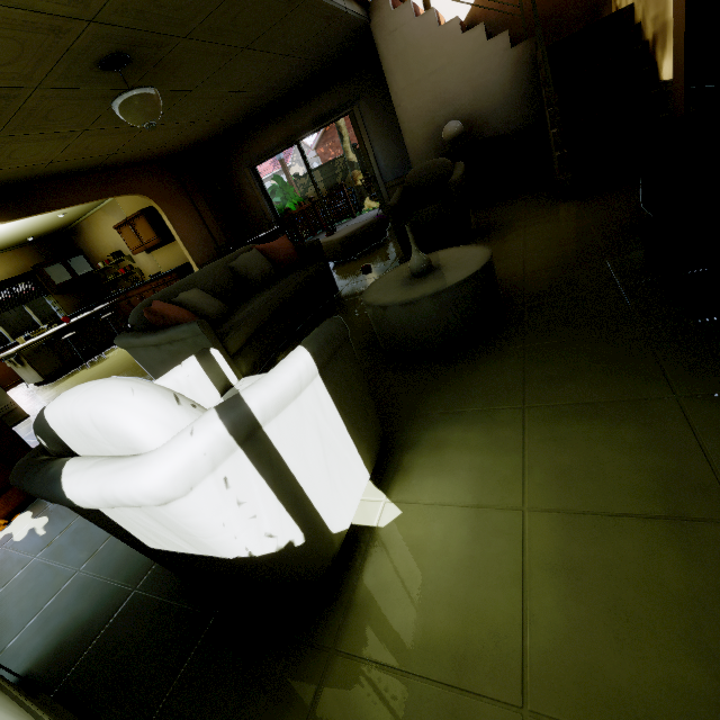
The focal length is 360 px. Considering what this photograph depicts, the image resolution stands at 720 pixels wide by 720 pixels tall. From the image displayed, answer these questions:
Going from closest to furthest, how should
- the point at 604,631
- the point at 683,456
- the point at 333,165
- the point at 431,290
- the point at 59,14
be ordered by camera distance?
the point at 604,631
the point at 683,456
the point at 431,290
the point at 59,14
the point at 333,165

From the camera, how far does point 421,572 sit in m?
1.11

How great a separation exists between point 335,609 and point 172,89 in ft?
19.0

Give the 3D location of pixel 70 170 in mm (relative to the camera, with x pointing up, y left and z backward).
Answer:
(2962, 4526, -5625)

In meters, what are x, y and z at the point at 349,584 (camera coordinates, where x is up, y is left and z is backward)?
(-0.72, 0.03, -1.16)

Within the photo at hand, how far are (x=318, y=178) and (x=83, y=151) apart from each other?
12565 mm

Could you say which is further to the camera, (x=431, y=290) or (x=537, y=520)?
(x=431, y=290)

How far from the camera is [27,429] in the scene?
4.50 meters

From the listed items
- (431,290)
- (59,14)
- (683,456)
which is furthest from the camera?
(59,14)

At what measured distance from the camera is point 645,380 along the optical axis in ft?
4.58

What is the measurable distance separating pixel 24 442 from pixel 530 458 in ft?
11.1

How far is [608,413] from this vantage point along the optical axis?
133cm

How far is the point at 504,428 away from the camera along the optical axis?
4.82 feet

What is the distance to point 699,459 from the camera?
3.51 ft

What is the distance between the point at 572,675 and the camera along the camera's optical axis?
2.59 feet

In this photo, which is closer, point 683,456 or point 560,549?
point 560,549

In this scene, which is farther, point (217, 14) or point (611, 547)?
point (217, 14)

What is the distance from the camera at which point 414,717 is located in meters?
0.83

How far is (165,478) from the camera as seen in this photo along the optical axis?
2.38 feet

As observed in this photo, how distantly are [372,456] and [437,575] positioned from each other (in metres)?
0.50

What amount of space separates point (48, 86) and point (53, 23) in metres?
0.94

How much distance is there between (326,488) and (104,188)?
7.62 metres

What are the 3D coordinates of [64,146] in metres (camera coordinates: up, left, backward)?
(2.79, 3.86, -4.71)
